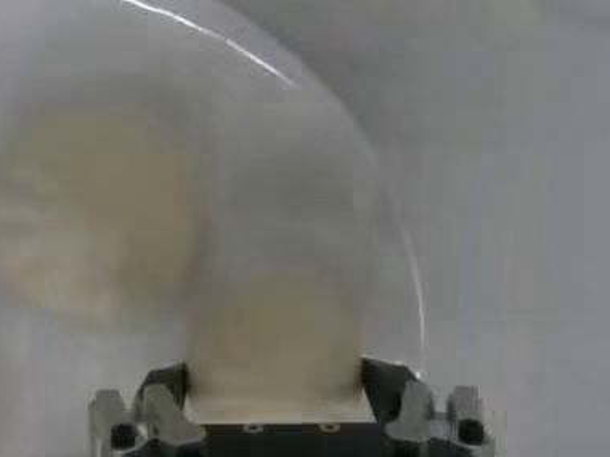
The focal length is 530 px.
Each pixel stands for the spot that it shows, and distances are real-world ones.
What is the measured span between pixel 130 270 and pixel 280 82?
102 mm

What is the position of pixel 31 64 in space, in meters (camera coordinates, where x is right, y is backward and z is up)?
(-0.103, -0.192, 0.062)

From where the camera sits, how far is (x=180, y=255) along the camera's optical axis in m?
0.239

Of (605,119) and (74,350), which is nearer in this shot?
(74,350)

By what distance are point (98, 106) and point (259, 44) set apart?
7.0 cm

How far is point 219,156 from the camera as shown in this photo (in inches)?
8.68

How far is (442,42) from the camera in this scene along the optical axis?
0.274 m

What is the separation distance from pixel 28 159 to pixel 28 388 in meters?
0.091

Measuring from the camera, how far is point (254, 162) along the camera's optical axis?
225mm

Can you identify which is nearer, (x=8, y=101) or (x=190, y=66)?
(x=8, y=101)

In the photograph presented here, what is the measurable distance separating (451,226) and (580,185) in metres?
0.086

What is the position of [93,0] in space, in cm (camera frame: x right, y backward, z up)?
(-7.9, -19.4, 8.5)

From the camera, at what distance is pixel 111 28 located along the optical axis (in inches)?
7.82

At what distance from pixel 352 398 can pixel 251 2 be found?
0.581 ft

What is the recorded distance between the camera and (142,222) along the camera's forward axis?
0.210m

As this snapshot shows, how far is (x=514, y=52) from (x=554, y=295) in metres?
0.132

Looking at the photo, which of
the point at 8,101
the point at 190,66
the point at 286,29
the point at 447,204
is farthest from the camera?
the point at 447,204

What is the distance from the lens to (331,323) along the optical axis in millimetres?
229

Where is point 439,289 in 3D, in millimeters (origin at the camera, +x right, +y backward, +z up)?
(67, -274, -31)

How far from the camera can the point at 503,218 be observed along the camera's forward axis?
288 mm

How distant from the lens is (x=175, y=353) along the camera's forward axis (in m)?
0.243

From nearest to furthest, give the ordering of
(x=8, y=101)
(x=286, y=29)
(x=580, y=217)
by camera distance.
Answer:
(x=8, y=101)
(x=286, y=29)
(x=580, y=217)

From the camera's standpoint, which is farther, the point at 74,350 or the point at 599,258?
the point at 599,258
